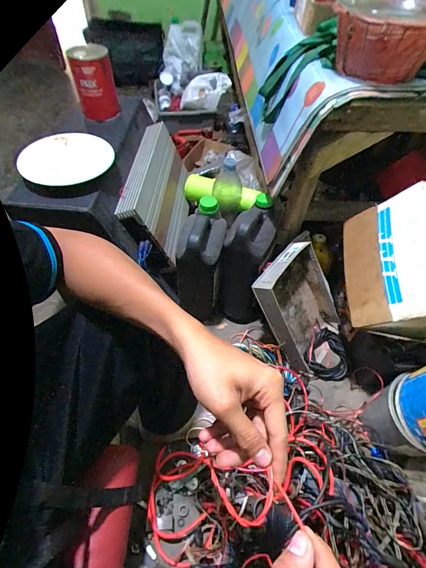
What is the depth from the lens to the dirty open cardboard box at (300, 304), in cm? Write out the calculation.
Edge pixels: (264, 270), (306, 371)
Real span parallel to the image plane: about 30.2 cm
Span in the image = sqrt((306 - 264)^2 + (371 - 270)^2) = 109 px
Focal length: about 300 px
Depth = focal length * real span / span in the image = 300 * 30.2 / 109 = 83.1 cm
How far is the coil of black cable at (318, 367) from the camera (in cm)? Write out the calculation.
Edge pixels: (326, 327), (326, 381)
Real span parallel to the image plane: about 15.6 cm
Span in the image = 381 - 327 = 54 px
Depth = focal length * real span / span in the image = 300 * 15.6 / 54 = 86.7 cm
